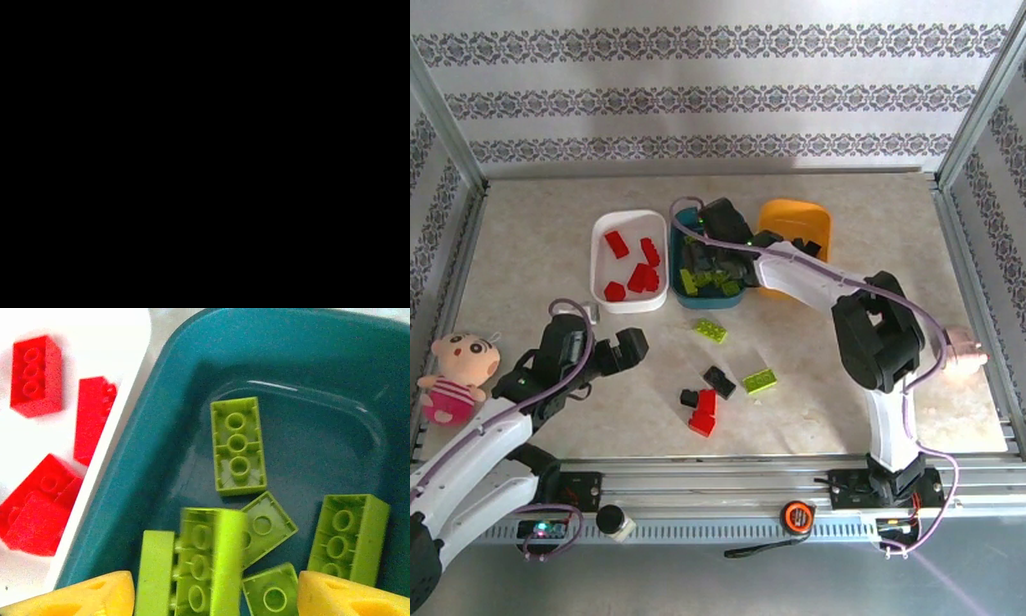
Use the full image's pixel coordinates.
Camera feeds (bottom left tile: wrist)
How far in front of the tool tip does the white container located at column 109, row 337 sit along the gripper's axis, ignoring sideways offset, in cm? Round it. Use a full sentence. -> The forward offset of the white container located at column 109, row 337 from the gripper's fingertips along the gripper's pointing direction is 18 centimetres.
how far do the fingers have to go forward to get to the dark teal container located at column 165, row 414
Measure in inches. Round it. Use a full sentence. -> Ignoring sideways offset, the dark teal container located at column 165, row 414 is ahead of the fingertips along the tool axis by 4 inches.
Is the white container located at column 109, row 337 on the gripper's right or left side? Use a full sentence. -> Relative to the end effector, the white container located at column 109, row 337 falls on the left.
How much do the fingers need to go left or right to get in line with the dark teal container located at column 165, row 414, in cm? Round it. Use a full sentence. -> The lateral offset of the dark teal container located at column 165, row 414 from the gripper fingertips is 3 centimetres left.
